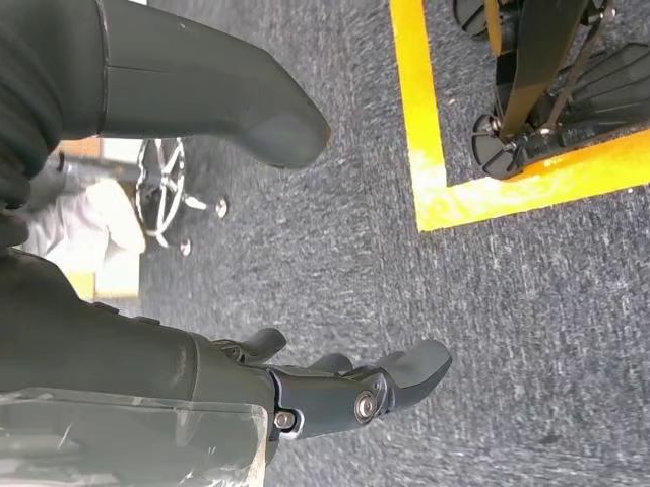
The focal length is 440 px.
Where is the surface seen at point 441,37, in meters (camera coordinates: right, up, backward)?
(0.205, 0.364, -0.768)

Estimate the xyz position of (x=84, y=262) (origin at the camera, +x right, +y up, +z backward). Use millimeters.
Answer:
(-758, -60, -1381)

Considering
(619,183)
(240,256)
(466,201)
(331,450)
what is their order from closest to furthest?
(619,183), (466,201), (331,450), (240,256)

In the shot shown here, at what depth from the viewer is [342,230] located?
0.917 metres

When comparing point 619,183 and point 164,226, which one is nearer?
point 619,183

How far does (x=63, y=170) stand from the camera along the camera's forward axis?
1203mm

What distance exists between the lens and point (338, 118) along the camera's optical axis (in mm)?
942

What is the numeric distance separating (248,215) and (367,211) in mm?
409

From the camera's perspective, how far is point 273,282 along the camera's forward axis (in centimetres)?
107.1

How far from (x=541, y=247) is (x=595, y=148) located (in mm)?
150

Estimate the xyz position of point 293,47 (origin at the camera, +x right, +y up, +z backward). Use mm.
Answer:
(-77, 476, -1062)

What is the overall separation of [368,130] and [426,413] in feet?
1.792

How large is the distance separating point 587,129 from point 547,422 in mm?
410

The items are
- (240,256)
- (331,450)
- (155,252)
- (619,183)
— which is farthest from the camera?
(155,252)

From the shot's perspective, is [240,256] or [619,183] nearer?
[619,183]

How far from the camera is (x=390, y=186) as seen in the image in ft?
2.732

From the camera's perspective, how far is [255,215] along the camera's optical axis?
1.138 metres

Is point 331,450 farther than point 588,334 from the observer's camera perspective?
Yes

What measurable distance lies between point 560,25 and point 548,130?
0.228 meters

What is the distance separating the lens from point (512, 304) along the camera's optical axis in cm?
65.6

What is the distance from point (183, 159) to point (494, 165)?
97.9 cm

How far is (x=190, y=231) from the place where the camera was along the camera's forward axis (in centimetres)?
138.2

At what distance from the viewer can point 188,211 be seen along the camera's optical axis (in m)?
1.393
